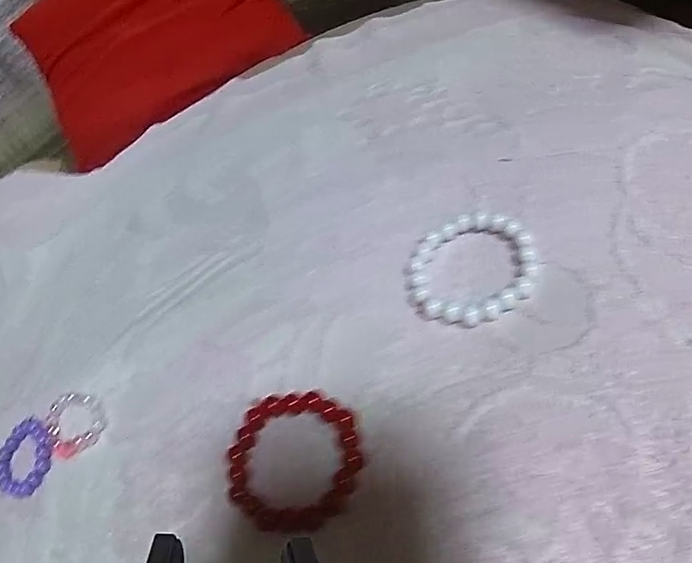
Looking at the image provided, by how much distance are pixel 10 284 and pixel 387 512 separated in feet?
1.566

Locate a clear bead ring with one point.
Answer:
[77, 421]

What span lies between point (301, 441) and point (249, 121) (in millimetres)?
343

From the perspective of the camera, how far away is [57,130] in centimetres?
94.3

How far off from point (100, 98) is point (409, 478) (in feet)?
2.484

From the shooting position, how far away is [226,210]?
363 mm

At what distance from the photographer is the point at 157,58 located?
71.1 cm

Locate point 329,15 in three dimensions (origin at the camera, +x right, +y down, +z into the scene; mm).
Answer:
(-4, -514, 929)

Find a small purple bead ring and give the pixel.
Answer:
(24,457)

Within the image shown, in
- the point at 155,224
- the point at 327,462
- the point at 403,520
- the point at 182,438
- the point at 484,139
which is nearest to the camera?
the point at 403,520

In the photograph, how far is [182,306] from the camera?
30.1 centimetres

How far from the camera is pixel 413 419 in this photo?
0.200 metres

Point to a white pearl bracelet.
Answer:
[472,268]

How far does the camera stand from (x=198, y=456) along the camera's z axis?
22.1cm

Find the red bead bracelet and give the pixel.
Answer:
(292, 462)

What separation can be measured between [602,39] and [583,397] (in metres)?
0.320

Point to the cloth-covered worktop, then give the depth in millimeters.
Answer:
[646,494], 146 millimeters

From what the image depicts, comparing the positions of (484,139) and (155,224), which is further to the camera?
(155,224)

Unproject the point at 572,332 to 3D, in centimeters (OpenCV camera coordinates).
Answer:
(9.3, 1.5, 20.2)

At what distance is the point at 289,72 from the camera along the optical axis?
0.523m

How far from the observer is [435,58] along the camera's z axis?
41.3 centimetres

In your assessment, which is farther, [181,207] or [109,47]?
[109,47]
